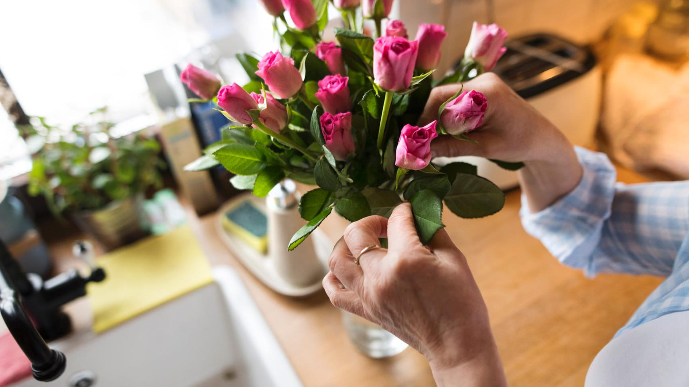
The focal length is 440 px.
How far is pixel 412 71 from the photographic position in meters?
0.36

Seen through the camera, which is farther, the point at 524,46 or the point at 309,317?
the point at 524,46

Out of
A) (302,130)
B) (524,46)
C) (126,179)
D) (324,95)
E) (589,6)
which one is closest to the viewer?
(324,95)

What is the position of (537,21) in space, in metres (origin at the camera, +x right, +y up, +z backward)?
(0.49, 0.44, -1.14)

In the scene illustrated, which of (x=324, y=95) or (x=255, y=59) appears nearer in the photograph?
(x=324, y=95)

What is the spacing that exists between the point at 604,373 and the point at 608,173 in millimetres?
313

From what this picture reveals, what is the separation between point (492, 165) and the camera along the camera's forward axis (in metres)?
0.84

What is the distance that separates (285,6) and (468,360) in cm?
38

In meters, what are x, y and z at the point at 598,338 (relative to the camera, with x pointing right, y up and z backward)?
(0.39, -0.22, -0.69)

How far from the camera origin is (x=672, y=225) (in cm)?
62

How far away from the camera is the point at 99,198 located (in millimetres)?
838

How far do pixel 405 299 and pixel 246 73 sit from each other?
0.31m

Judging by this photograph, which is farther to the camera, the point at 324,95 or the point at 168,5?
the point at 168,5

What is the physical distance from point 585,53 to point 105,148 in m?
0.98

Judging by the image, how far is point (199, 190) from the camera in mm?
953

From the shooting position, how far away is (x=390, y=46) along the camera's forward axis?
34cm

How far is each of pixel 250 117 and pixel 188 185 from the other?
0.61 meters

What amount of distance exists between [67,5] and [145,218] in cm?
49

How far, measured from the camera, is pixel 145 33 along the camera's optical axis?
1.09m

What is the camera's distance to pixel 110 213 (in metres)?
0.84

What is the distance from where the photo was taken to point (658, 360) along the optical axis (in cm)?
45

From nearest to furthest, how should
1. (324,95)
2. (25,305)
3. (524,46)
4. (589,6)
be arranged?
(324,95) → (25,305) → (524,46) → (589,6)

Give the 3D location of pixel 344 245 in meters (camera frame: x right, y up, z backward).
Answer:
(0.00, -0.05, -0.44)
